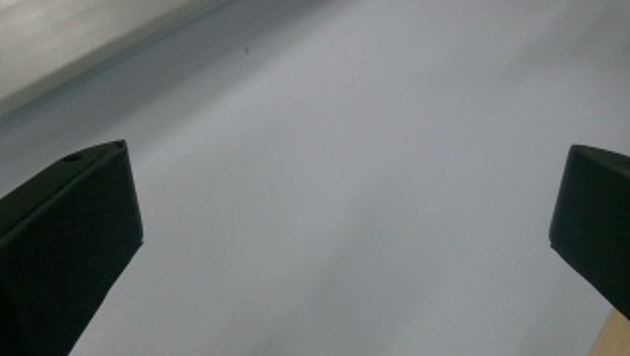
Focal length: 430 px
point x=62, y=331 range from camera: 0.068 meters
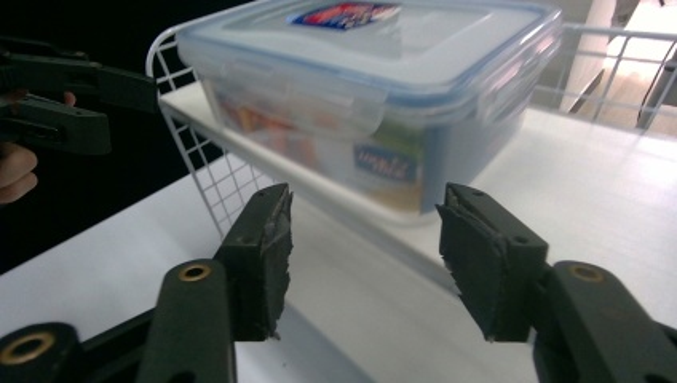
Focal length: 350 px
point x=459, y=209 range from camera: 0.092 meters
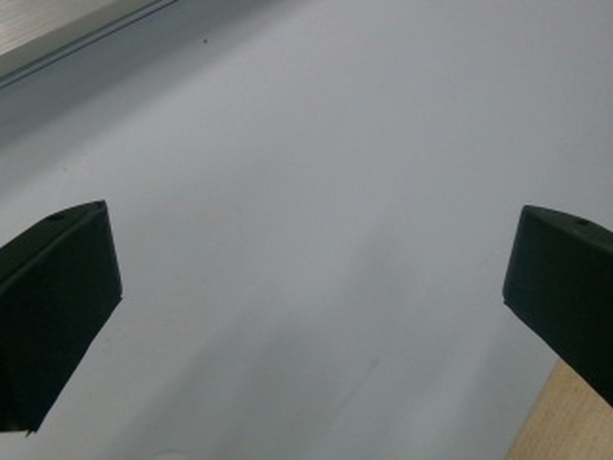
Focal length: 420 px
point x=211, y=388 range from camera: 0.128 meters
